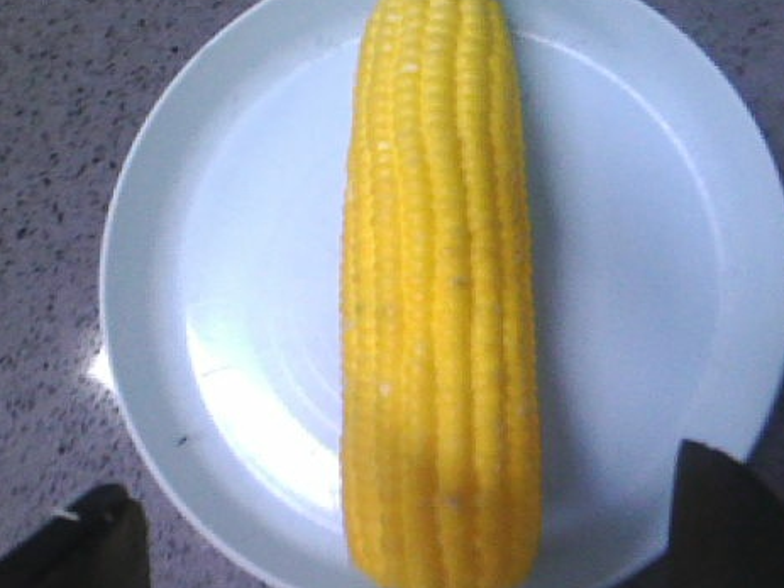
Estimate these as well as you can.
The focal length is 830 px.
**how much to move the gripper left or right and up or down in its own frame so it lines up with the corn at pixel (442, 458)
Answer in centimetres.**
right 0.7 / down 2.7

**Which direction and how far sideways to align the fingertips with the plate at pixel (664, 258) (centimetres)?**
right 7.0

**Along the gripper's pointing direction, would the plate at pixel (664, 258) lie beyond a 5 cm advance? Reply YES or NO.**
YES

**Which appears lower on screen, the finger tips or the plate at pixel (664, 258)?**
the finger tips

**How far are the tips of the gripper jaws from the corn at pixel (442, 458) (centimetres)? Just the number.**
7.4

